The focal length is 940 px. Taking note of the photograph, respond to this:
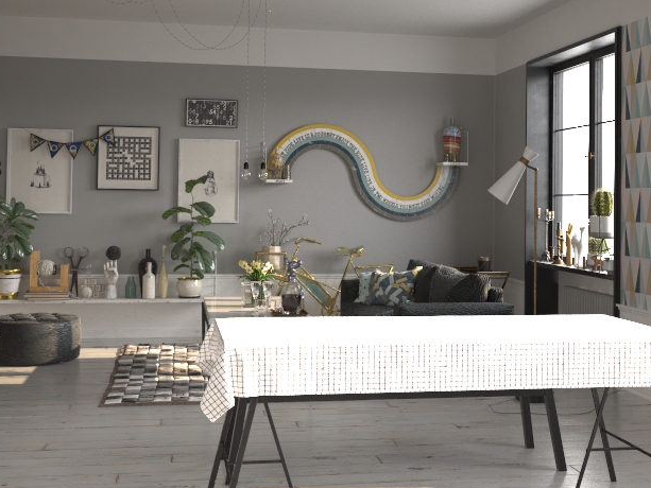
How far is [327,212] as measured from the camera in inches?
365

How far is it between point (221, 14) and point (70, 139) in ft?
6.09

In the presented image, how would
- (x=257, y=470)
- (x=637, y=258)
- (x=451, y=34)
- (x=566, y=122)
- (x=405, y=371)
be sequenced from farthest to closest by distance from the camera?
(x=451, y=34) → (x=566, y=122) → (x=637, y=258) → (x=257, y=470) → (x=405, y=371)

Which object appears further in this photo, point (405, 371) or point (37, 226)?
point (37, 226)

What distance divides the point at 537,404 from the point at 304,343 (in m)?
3.12

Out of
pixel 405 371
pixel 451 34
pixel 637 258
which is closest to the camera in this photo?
pixel 405 371

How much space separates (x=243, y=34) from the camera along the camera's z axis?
29.7ft

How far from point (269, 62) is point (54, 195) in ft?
7.85

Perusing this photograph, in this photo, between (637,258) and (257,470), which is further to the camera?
(637,258)

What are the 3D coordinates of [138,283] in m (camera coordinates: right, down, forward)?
(-1.77, 0.37, 9.01)

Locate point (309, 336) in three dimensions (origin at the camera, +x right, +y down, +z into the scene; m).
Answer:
(-0.06, 0.36, 3.69)

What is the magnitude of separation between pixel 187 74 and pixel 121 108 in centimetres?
70

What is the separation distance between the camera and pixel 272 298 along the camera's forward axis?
7.76m

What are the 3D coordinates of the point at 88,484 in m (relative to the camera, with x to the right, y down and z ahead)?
(-1.08, 1.10, 4.43)

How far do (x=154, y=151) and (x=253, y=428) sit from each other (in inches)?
162

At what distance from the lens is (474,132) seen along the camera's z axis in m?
9.45

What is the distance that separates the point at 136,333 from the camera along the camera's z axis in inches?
355

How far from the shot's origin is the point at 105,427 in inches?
217

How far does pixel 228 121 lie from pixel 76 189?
1.56 meters

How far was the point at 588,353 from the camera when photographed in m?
3.66

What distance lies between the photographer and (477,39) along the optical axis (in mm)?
9415

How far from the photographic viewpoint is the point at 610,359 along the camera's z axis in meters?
3.67
